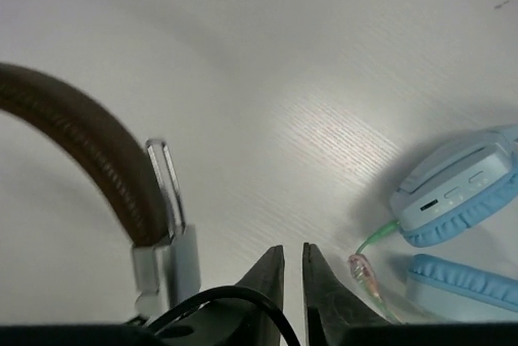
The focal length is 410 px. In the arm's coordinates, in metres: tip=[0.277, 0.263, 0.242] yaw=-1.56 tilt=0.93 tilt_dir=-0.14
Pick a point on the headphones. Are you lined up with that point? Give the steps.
Headphones: at (470, 179)
Spot straight below the gripper: (256, 231)
Offset right in the image: about 0.153 m
Offset up in the image: about 0.040 m
Image right, in the arm's axes = (cos(yaw), sin(yaw)) = (cos(-1.56), sin(-1.56)) = (0.011, -1.000)
Image up, in the arm's axes = (-sin(yaw), cos(yaw)) = (1.000, 0.011)
Move = offset right * image right + offset up * image up = 0.153 * (0.011, -1.000) + 0.040 * (1.000, 0.011) = (0.042, -0.153) m
New position = tip + move = (0.277, 0.263) + (0.042, -0.153) = (0.319, 0.110) m
Length of the move = sqrt(0.042^2 + (-0.153)^2) = 0.159 m
Lined up (within 0.02 m)? 0.159 >= 0.02, so no
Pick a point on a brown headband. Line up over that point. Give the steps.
Brown headband: at (52, 105)
Spot straight below the gripper: (256, 231)
Offset right in the image: about -0.077 m
Offset up in the image: about 0.049 m
Image right, in the arm's axes = (cos(yaw), sin(yaw)) = (cos(-1.56), sin(-1.56)) = (0.011, -1.000)
Image up, in the arm's axes = (-sin(yaw), cos(yaw)) = (1.000, 0.011)
Move = offset right * image right + offset up * image up = -0.077 * (0.011, -1.000) + 0.049 * (1.000, 0.011) = (0.048, 0.078) m
New position = tip + move = (0.277, 0.263) + (0.048, 0.078) = (0.325, 0.341) m
Length of the move = sqrt(0.048^2 + 0.078^2) = 0.092 m
Lined up before the move (within 0.02 m)? 0.092 >= 0.02, so no
